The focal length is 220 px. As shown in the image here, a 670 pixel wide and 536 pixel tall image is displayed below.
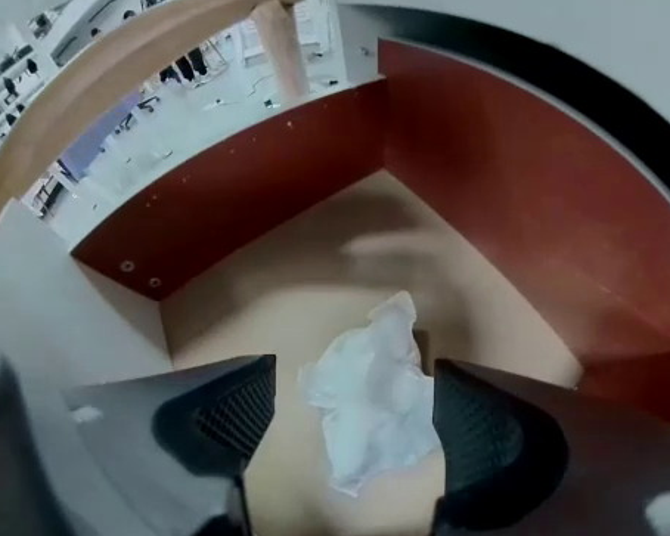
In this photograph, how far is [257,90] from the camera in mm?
1373

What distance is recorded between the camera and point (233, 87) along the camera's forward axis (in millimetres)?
1511

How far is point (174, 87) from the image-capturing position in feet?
6.297

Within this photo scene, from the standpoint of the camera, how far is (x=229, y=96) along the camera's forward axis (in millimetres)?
1440
